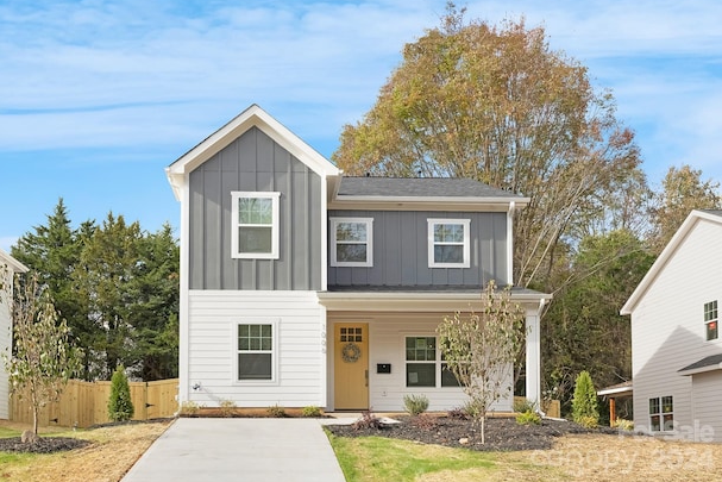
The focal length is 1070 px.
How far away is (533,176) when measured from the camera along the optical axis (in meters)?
39.1

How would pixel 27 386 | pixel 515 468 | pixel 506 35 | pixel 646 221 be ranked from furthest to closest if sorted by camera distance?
pixel 646 221
pixel 506 35
pixel 27 386
pixel 515 468

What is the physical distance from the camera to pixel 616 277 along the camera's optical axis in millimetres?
43951

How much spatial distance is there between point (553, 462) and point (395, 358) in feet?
30.1

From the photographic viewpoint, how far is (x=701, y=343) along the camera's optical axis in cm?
2902

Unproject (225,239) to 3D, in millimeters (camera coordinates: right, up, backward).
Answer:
(-3184, 28, -25061)

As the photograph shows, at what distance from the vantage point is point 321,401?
81.1ft

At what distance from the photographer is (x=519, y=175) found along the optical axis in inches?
1544

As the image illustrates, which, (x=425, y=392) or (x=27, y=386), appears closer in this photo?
(x=27, y=386)

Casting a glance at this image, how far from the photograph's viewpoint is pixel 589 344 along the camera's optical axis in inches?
1706

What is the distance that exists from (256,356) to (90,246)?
58.2 ft

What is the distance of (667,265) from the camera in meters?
31.7

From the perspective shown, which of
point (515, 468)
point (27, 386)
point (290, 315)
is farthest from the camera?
point (290, 315)

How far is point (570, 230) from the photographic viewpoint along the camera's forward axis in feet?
150

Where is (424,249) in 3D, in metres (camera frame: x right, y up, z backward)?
(1.62, -0.21, -27.46)

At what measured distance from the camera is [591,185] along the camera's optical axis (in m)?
38.6

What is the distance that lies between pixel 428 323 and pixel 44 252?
2164 cm

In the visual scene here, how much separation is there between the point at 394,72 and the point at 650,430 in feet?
55.2

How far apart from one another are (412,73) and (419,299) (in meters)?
16.0

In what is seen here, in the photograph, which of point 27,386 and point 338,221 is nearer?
point 27,386

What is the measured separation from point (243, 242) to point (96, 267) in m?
17.3

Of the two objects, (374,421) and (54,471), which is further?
(374,421)

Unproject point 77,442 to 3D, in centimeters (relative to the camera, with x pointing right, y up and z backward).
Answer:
(-538, -382, -2031)
